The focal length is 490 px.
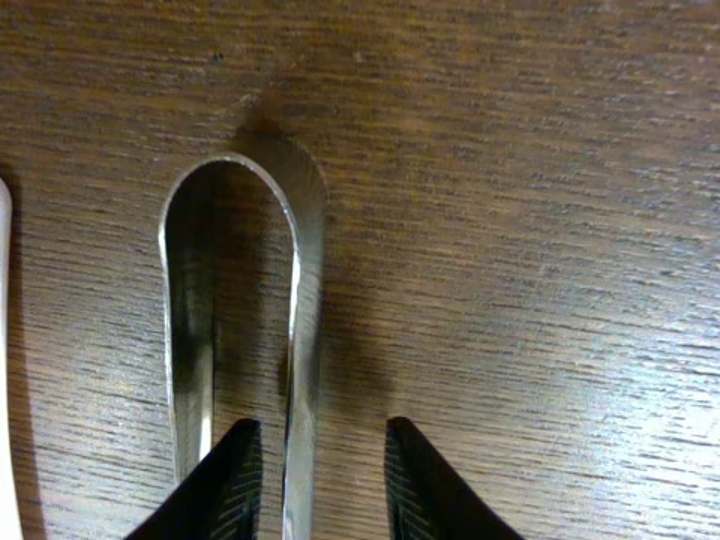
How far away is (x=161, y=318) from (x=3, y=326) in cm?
3.6

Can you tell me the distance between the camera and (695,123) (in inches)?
2.98

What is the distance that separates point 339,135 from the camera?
8.0cm

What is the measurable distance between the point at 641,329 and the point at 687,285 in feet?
0.034

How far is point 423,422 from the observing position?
103mm

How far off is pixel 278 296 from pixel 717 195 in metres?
0.075

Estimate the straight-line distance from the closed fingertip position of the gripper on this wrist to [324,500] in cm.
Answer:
2.9

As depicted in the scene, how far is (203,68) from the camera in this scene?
7.7 cm

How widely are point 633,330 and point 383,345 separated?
45 mm

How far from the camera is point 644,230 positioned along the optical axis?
83mm

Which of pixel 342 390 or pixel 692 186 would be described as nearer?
pixel 692 186

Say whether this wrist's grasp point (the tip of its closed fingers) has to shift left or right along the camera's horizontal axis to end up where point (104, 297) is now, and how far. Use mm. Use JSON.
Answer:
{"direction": "left", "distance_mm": 45}

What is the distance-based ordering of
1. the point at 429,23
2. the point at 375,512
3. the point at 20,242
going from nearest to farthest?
1. the point at 429,23
2. the point at 20,242
3. the point at 375,512

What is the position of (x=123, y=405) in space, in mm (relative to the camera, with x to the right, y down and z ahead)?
(-54, 31, 108)

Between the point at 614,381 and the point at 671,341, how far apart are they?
0.012 metres

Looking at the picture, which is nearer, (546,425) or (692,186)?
(692,186)

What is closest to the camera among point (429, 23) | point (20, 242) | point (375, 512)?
point (429, 23)

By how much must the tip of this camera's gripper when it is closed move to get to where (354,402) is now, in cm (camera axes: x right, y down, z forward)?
(0.6, -0.6, 0.7)

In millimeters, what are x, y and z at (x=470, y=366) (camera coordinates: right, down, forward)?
(21, 19, 96)

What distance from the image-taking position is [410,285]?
0.297 ft

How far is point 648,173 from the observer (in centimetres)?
7.9

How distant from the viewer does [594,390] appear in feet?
0.315

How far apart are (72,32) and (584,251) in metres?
0.093

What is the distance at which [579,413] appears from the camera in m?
0.098

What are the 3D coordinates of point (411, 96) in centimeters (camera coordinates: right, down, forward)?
(0.8, -2.7, 7.7)

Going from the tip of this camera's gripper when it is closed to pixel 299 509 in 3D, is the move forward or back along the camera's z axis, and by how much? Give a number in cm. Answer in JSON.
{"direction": "forward", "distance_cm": 2.0}

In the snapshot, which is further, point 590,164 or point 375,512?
point 375,512
